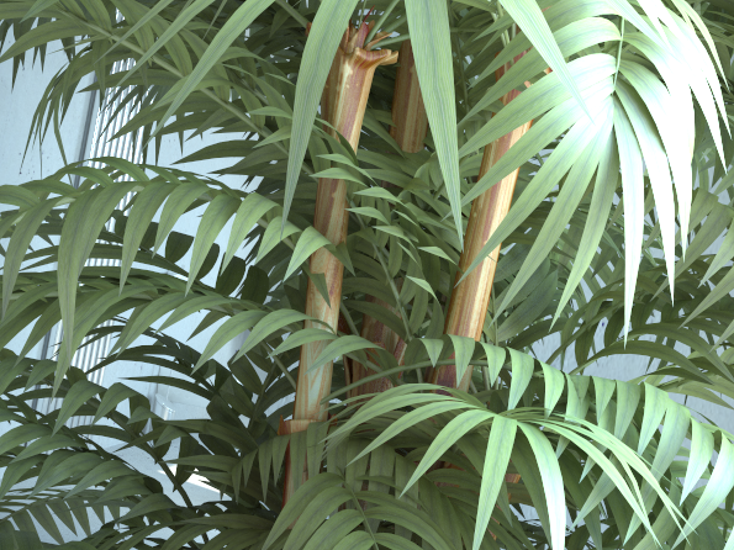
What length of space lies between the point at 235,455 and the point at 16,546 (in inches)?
16.0

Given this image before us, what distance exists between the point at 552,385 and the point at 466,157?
0.21 meters

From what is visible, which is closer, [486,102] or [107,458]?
[486,102]

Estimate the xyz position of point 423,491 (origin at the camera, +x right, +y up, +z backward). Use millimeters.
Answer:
(33, -125, -643)

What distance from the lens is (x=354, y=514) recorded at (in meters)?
0.61

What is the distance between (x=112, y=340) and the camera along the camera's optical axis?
1.94 metres

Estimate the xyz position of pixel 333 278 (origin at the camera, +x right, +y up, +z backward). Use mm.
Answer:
(-21, -2, -716)

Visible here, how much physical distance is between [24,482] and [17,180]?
20.9 inches

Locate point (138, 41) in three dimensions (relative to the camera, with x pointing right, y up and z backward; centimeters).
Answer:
(-14, 15, -68)

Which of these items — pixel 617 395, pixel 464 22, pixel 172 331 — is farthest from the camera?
pixel 172 331

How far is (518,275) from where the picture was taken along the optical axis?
0.42 m

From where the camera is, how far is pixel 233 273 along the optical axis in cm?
80

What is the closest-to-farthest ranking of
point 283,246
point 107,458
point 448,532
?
point 448,532 → point 107,458 → point 283,246

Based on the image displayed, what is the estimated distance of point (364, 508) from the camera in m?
0.77

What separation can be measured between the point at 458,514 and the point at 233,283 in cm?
25

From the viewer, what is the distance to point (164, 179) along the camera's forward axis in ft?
2.39

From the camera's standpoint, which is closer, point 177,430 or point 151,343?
point 177,430

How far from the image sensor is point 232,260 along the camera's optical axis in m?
0.82

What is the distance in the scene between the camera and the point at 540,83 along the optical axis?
1.37ft

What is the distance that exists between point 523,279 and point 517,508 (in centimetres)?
53

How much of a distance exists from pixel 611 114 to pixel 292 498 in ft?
0.99

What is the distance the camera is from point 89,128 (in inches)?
77.4

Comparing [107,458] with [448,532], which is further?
[107,458]
